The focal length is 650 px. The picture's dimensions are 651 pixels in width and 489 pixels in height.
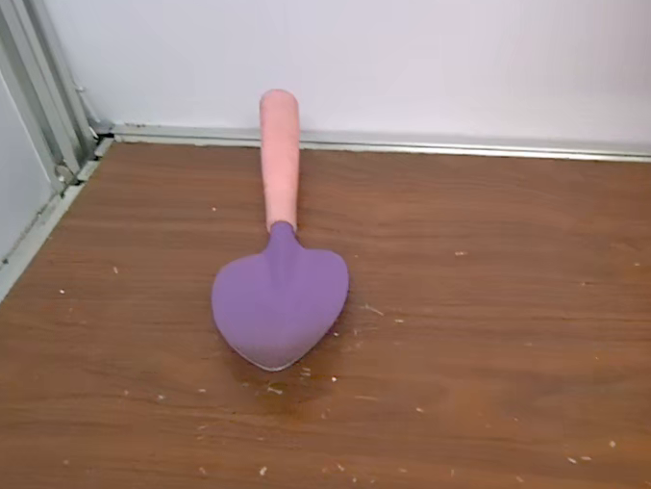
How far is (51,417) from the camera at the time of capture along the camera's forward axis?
319mm

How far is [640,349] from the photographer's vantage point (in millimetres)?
303

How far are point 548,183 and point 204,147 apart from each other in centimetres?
24.1

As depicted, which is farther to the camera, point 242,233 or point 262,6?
point 262,6

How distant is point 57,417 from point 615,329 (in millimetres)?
276

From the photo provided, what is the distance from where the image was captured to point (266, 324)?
1.072 feet

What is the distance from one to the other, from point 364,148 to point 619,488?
10.97 inches

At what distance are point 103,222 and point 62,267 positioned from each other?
0.133ft

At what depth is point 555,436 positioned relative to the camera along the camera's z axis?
0.893 ft

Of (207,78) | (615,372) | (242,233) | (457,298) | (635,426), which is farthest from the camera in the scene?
(207,78)

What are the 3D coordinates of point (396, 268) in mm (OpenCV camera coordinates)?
(42, 15, 367)

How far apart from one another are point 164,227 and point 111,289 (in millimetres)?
54

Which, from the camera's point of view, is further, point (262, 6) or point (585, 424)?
point (262, 6)

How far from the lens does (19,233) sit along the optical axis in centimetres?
47.3

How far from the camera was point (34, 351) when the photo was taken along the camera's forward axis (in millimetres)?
354

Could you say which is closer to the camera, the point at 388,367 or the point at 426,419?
the point at 426,419

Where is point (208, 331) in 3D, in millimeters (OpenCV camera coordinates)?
(-59, 45, 348)

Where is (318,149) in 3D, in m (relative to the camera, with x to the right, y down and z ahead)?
(-0.001, -0.058, 0.468)

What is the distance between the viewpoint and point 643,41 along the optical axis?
41.7 centimetres

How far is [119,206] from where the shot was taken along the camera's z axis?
443 millimetres

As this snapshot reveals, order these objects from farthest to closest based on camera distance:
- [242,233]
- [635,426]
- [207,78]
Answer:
[207,78] > [242,233] > [635,426]

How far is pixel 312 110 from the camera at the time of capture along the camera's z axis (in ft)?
1.626

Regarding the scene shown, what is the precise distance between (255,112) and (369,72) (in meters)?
0.094
